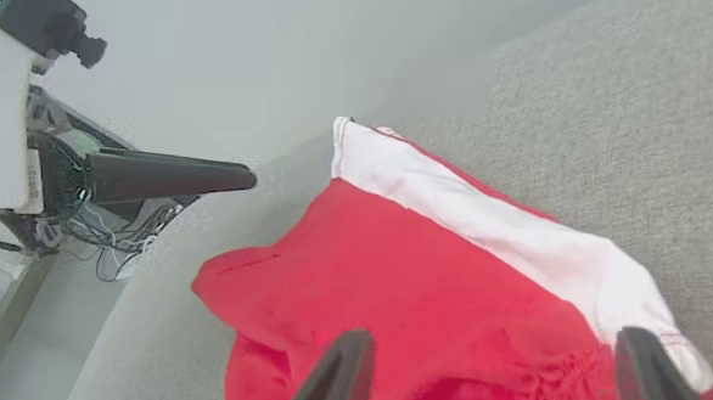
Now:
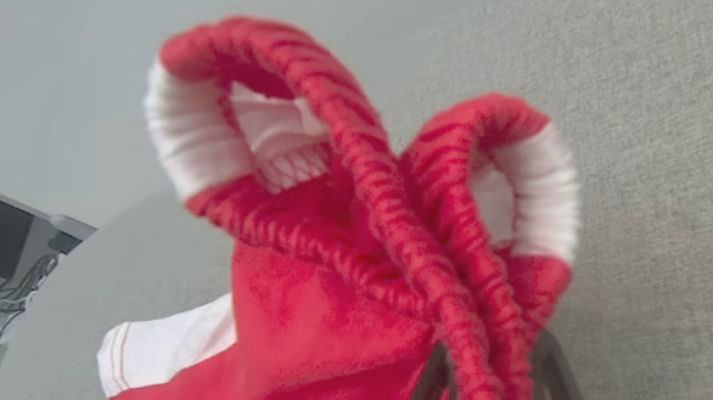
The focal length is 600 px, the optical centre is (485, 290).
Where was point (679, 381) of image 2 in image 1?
hidden
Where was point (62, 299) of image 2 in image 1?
[175, 248]
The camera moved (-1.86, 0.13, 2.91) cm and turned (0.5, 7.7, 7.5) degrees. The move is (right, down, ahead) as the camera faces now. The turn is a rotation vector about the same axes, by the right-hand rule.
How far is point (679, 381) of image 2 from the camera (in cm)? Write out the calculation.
Same point in image 1: hidden, so can't triangulate
Depth ≈ 15.9 cm
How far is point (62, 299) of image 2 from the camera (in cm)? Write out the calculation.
Same point in image 1: (175, 248)
Lens distortion: small
Corrected for the turn = (175, 248) rotated by (-0.5, -7.7, -7.5) degrees = (62, 300)
Shift in y = 300 - 299 = 1 px, too small to triangulate
Depth ≈ 50.7 cm
